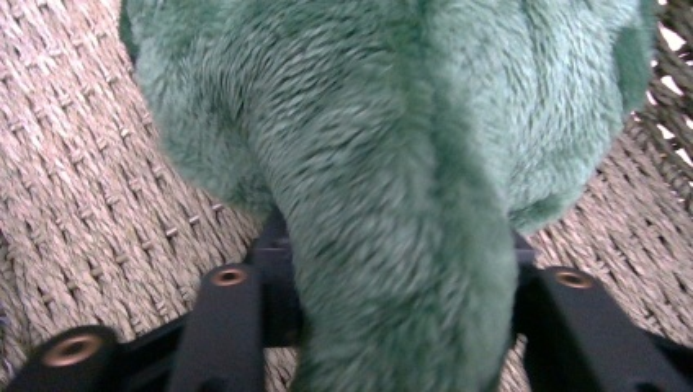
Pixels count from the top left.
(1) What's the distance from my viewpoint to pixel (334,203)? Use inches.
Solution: 2.6
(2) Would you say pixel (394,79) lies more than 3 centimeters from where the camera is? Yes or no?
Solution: Yes
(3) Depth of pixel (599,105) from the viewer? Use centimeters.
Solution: 8.7
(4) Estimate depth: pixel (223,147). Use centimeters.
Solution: 8.8
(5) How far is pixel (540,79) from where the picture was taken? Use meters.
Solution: 0.079
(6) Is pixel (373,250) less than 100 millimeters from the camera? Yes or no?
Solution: Yes
